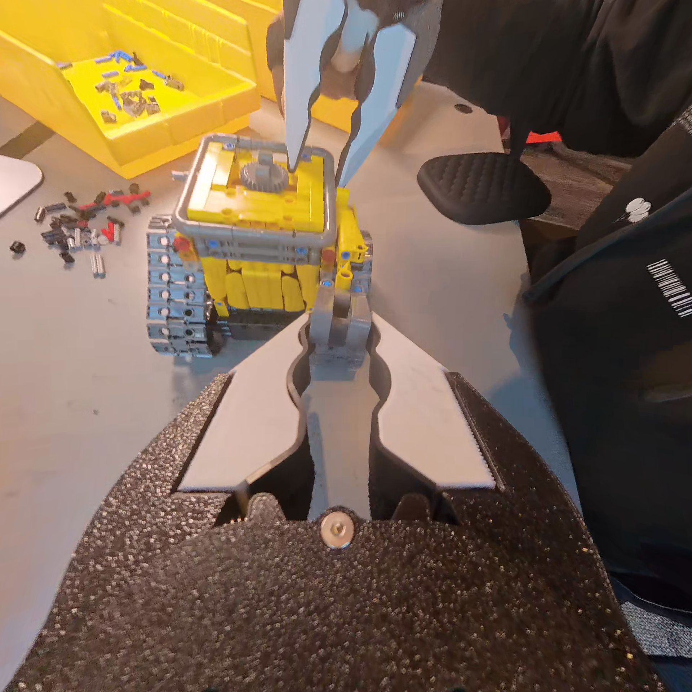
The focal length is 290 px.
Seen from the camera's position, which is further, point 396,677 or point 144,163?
point 144,163

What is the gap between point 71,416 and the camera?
0.662 ft

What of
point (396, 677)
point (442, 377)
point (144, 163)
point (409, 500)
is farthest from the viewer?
point (144, 163)

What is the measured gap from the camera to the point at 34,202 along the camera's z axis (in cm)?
28.9

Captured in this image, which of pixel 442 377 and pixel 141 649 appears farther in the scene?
pixel 442 377

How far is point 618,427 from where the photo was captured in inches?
7.61

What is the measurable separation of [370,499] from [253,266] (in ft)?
0.573

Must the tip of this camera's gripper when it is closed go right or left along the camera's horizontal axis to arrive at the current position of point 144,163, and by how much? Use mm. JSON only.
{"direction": "left", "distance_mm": 223}

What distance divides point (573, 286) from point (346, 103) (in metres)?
0.379

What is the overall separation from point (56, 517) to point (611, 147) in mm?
608

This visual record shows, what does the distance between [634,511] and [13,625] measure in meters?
0.365

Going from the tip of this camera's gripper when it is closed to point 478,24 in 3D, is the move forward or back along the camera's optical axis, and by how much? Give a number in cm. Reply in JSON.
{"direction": "forward", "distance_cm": 12.2}

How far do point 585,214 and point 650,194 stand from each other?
6.702ft

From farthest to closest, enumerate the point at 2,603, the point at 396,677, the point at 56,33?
the point at 56,33, the point at 2,603, the point at 396,677

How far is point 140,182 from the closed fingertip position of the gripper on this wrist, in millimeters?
333

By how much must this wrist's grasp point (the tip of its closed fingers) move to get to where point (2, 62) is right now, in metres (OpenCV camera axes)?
(-0.333, -0.259, 0.128)

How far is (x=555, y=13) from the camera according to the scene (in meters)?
0.275

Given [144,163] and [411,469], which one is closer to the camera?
[411,469]

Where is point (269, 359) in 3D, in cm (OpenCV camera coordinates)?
(-2.7, 0.5, 10.2)

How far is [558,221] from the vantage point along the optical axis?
1.658m

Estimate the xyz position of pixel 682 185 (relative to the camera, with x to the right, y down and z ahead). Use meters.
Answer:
(0.235, -0.112, 0.203)

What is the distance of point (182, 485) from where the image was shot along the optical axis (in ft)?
0.207

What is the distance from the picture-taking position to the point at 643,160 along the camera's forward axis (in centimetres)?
23.8

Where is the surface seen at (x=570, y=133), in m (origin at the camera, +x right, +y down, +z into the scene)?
(0.270, -0.255, 0.349)

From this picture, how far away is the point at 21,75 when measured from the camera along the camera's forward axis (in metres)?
0.277

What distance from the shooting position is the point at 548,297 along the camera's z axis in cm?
27.0

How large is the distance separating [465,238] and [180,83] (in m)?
0.461
